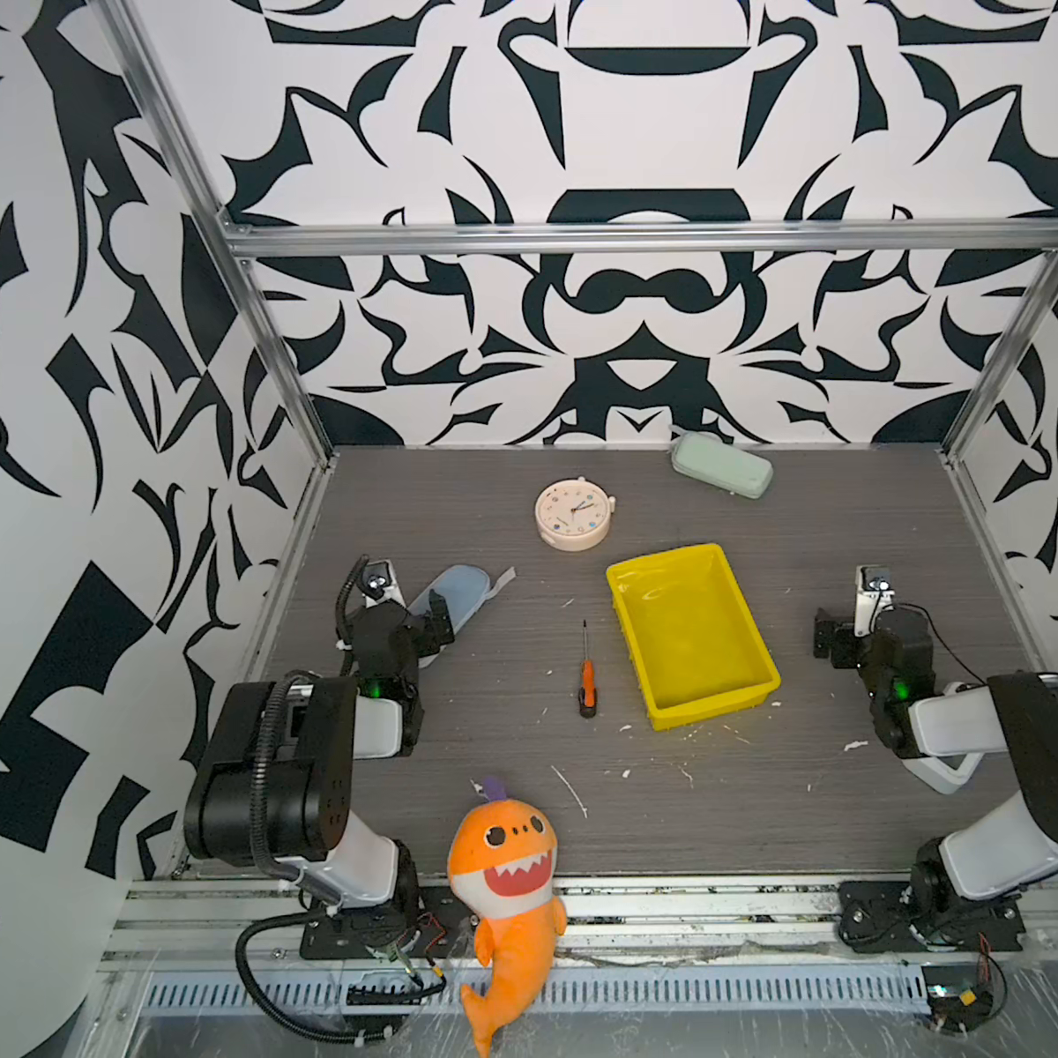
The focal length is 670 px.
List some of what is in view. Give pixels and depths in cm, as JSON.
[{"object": "blue glasses case", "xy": [465, 588], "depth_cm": 101.8}, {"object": "orange shark plush toy", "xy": [500, 862], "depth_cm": 71.3}, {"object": "yellow plastic bin", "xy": [698, 650], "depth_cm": 98.7}, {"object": "green glasses case", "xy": [703, 458], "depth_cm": 119.3}]
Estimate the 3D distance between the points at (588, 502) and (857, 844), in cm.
62.2
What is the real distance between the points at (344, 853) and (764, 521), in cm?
81.6
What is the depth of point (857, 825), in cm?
82.0
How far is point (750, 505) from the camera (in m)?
1.15
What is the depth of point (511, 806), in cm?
76.6
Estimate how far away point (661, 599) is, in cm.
103.5
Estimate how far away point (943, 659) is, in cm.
83.4
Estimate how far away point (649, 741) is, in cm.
89.0
